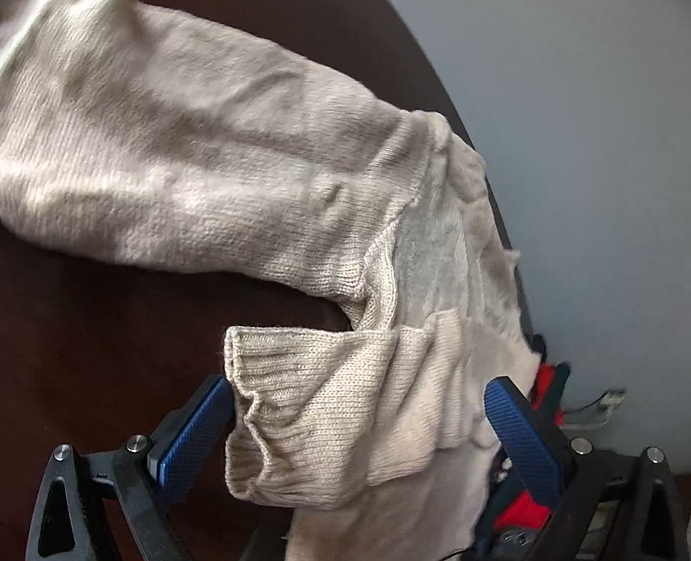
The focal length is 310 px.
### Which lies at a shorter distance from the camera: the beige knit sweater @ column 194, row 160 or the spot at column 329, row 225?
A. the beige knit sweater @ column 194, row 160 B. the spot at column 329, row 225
A

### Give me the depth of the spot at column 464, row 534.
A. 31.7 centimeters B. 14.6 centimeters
A

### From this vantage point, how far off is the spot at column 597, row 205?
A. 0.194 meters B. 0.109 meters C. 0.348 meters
C

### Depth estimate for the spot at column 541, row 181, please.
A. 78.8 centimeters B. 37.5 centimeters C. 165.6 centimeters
B

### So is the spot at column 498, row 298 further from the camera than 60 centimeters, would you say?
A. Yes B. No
B

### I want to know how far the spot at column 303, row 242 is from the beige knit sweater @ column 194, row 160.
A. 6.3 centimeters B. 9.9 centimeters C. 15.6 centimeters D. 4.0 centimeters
A

